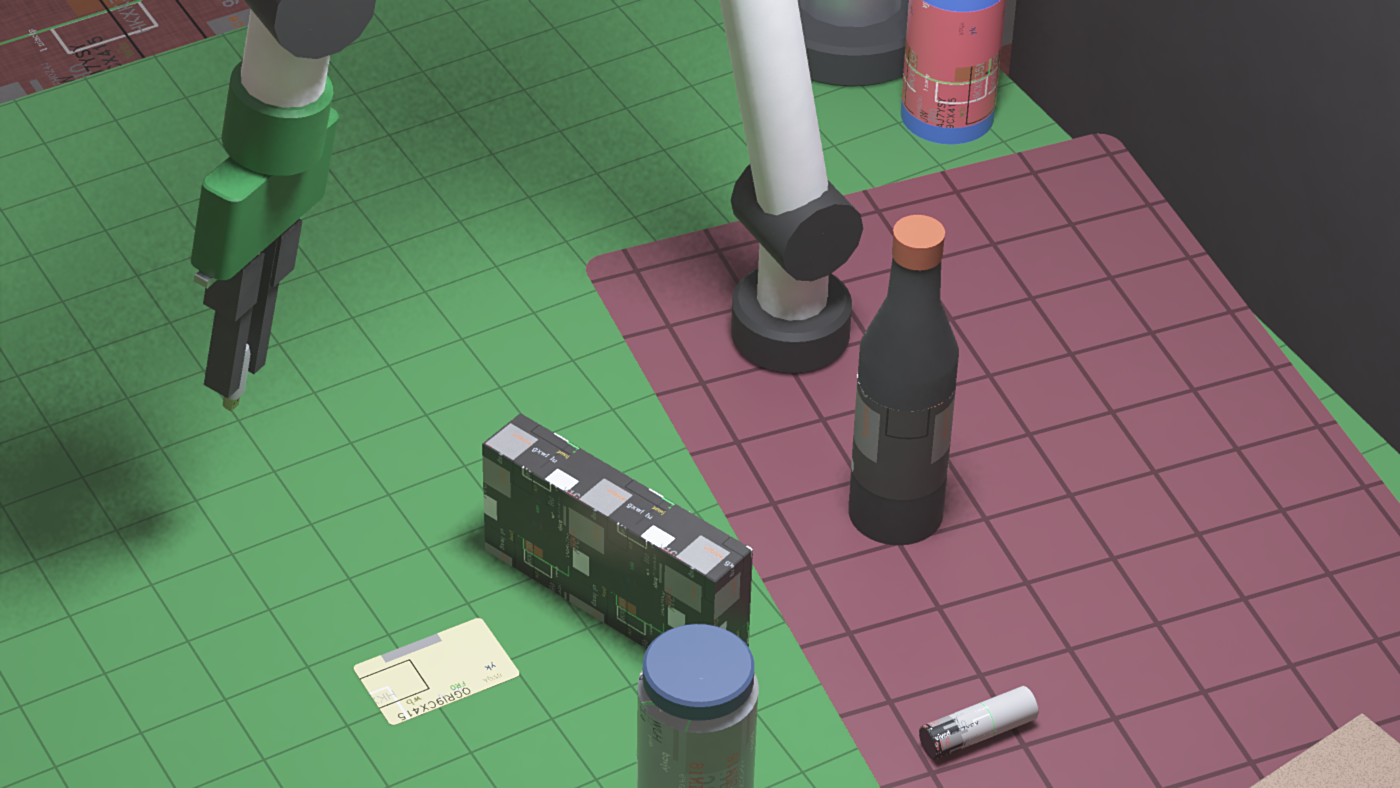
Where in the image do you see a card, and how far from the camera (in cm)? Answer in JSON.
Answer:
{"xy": [436, 671], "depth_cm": 208.2}

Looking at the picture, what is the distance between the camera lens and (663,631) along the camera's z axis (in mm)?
2077

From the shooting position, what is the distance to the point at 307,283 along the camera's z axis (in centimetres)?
233.8

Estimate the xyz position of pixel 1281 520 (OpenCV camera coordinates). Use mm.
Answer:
(366, 80, 2192)

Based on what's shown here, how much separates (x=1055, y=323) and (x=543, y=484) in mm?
426

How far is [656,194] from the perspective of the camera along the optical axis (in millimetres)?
2414

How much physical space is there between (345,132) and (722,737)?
0.72 m

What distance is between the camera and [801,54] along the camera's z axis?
6.955ft

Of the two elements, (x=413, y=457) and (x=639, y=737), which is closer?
(x=639, y=737)

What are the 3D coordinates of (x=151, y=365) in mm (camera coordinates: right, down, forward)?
(-359, -19, 2275)

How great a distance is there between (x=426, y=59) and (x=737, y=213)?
0.38 metres

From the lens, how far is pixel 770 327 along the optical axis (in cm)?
226.2

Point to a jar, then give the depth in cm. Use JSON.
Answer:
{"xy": [697, 711], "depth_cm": 187.8}

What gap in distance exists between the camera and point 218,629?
210.4cm

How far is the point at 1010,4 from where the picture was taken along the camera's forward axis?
11.917 feet

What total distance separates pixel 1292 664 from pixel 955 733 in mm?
223

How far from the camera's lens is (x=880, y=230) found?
239.0 centimetres

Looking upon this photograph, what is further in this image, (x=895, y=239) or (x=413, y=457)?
(x=413, y=457)

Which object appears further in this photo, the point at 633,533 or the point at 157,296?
the point at 157,296
